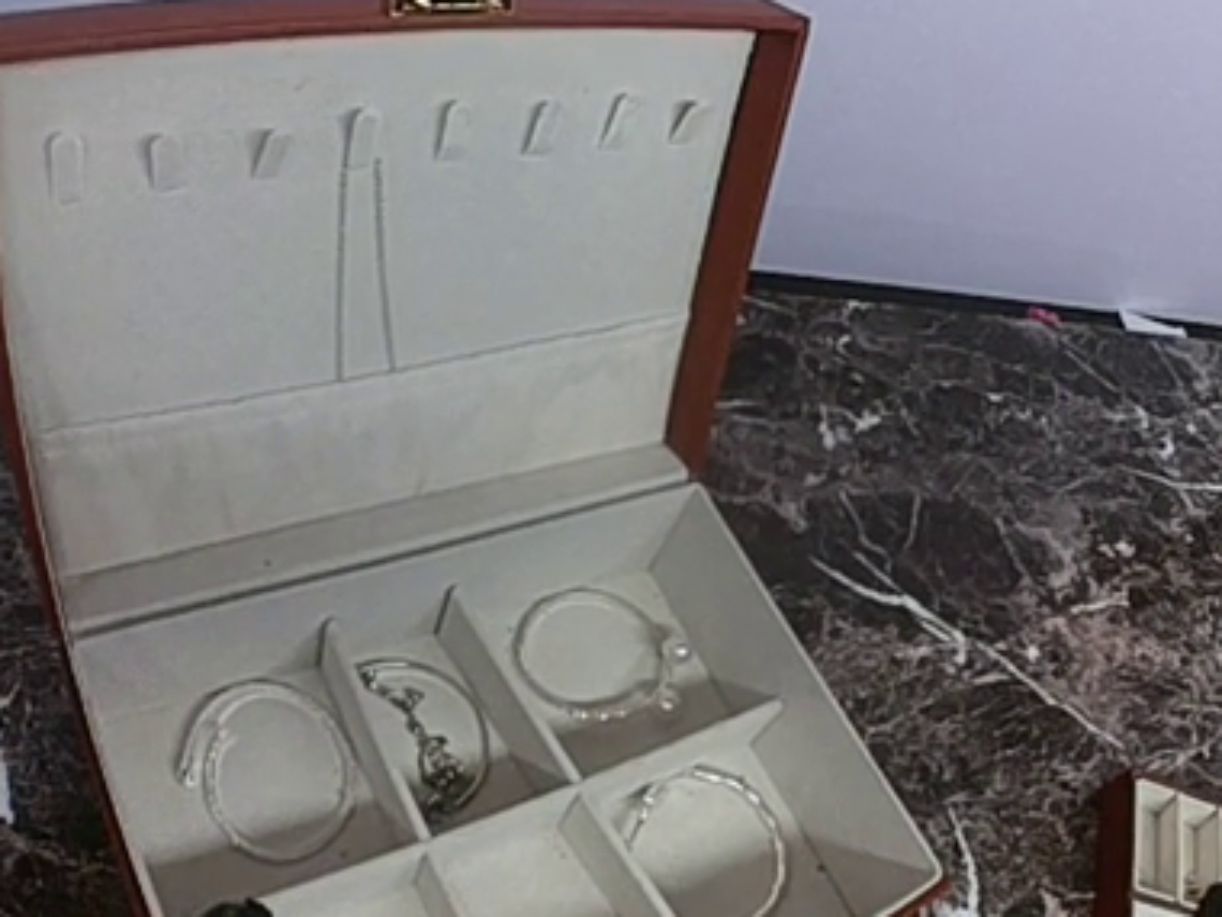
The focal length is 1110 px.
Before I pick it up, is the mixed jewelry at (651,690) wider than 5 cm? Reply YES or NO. YES.
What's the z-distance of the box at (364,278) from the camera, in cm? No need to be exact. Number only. 29
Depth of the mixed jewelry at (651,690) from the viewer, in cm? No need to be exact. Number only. 40
